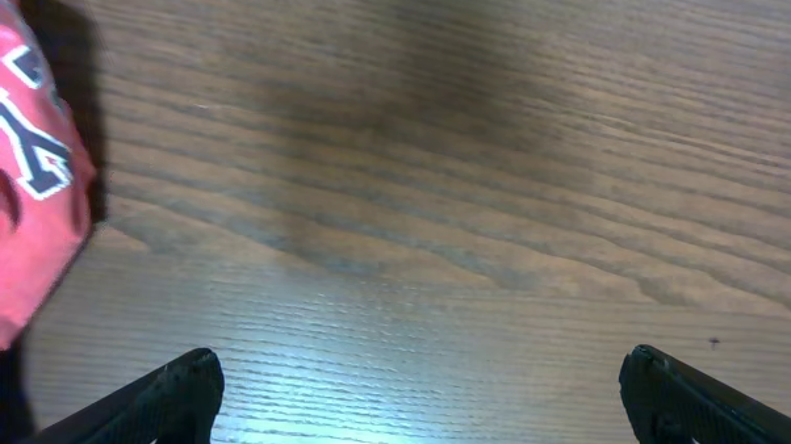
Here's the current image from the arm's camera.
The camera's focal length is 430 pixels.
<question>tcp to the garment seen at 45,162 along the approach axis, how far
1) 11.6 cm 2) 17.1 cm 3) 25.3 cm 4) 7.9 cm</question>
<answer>4</answer>
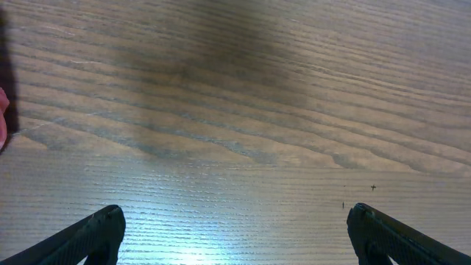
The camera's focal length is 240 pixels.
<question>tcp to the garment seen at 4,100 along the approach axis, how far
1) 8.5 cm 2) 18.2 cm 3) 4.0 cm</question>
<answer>1</answer>
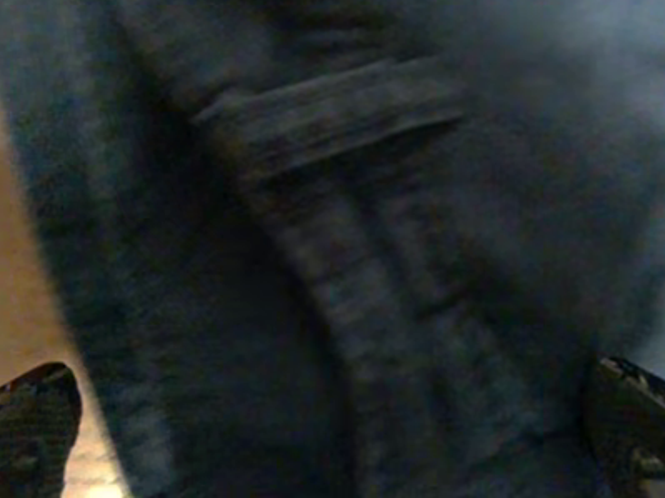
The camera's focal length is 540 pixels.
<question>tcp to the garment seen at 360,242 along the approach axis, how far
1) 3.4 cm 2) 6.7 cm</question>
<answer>1</answer>
